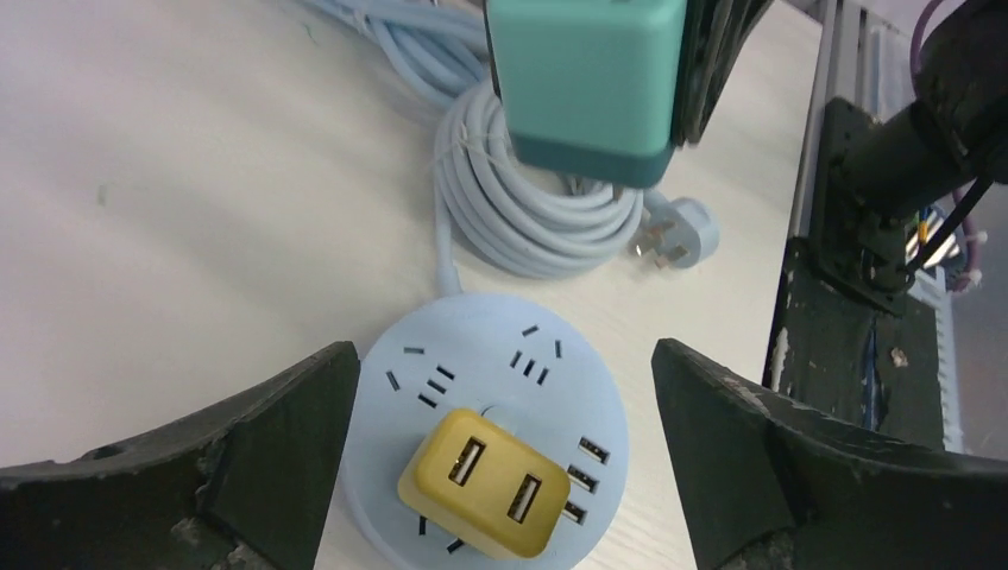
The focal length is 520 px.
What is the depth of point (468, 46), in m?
0.263
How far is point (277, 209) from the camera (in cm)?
22.8
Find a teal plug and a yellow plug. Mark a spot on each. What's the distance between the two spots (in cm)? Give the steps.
Teal plug: at (586, 52), depth ≈ 10.3 cm
Yellow plug: at (480, 483), depth ≈ 13.1 cm
Difference in the image plane ≈ 10.0 cm
Depth difference = 13.1 − 10.3 = 2.8 cm
Total distance = √(difference in the image plane² + depth difference²) = √(10.0² + 2.8²) = 10.4 cm
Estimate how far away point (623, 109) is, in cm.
10.9
